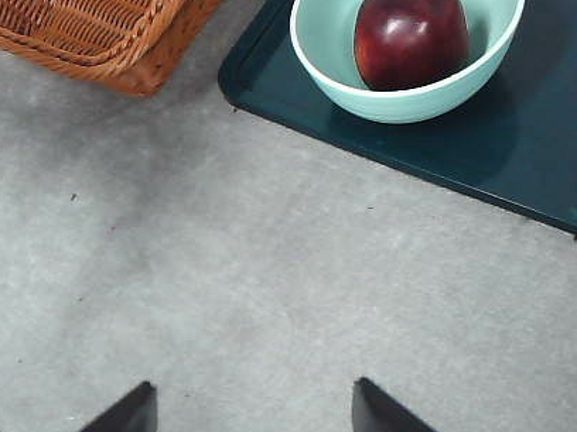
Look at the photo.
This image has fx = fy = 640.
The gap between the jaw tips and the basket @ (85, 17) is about 438 mm.
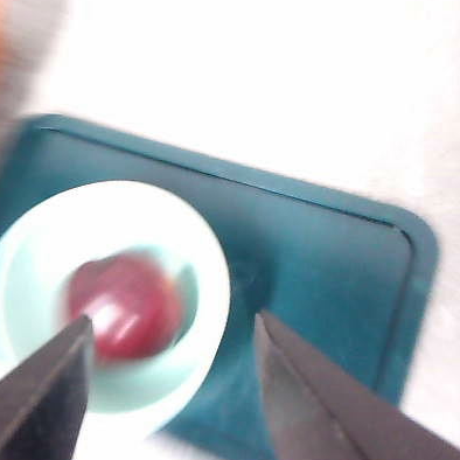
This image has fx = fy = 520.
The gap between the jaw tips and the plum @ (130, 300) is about 122 mm.
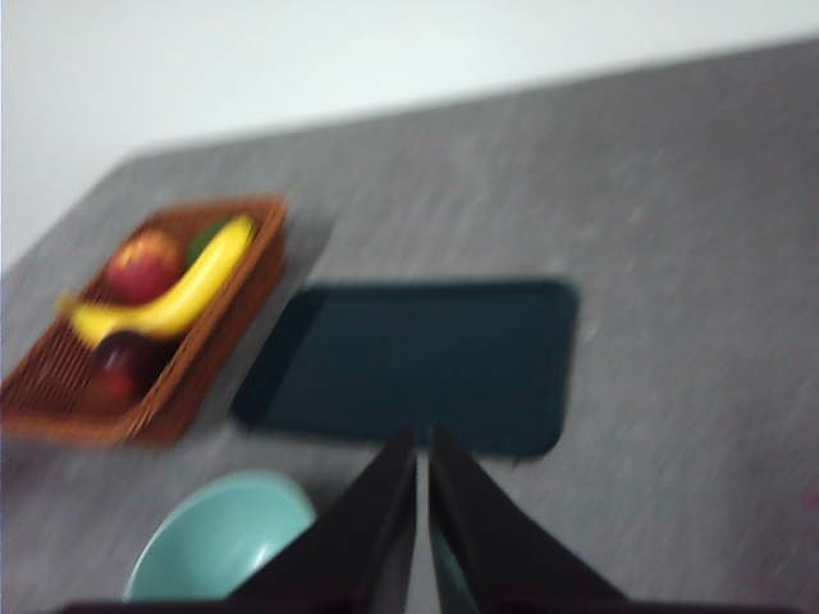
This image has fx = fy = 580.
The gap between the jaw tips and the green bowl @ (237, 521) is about 292 mm.
